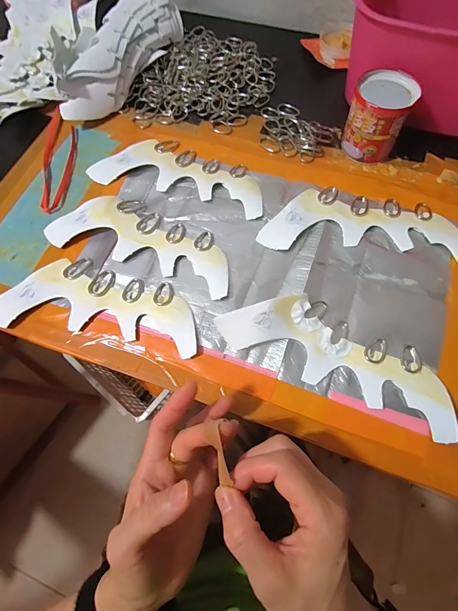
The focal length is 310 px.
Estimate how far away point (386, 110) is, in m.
0.342
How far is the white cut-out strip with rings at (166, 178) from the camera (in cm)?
39.8
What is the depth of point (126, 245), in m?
0.352
